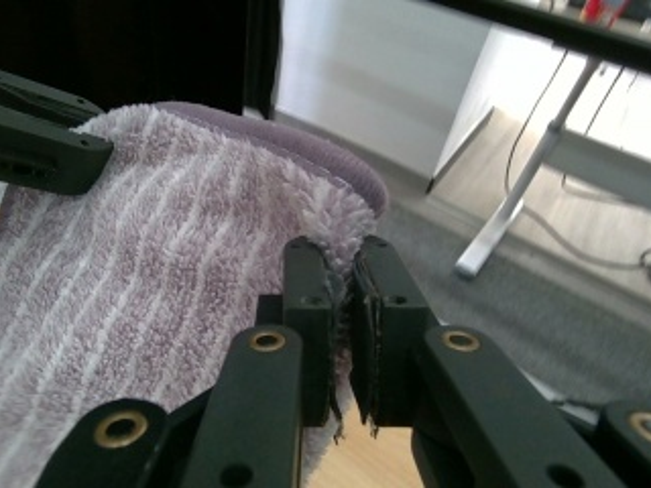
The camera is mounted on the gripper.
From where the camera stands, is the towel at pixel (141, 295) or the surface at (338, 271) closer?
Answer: the surface at (338, 271)
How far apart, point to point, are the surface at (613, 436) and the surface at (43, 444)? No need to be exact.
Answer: 15 cm
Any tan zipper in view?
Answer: no
